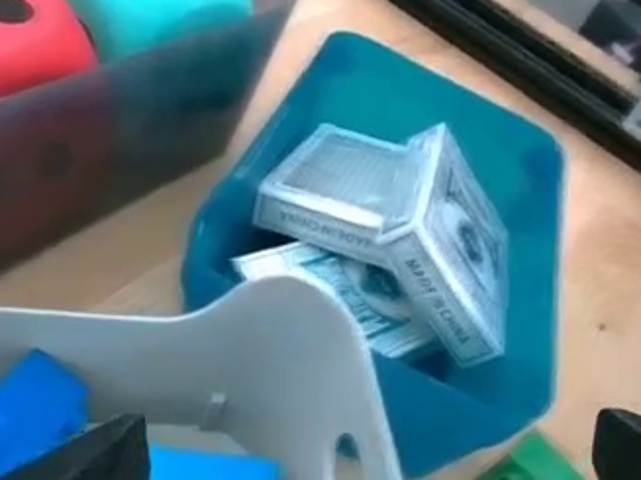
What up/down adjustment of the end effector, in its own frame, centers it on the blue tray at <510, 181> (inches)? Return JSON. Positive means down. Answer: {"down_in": -0.5}
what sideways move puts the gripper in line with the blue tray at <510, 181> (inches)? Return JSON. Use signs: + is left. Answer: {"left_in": -3.6}
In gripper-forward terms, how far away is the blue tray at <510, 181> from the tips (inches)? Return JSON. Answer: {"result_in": 9.0}
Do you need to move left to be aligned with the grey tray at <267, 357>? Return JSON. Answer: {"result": true}
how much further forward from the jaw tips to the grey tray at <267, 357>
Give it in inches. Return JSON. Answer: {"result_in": 3.1}
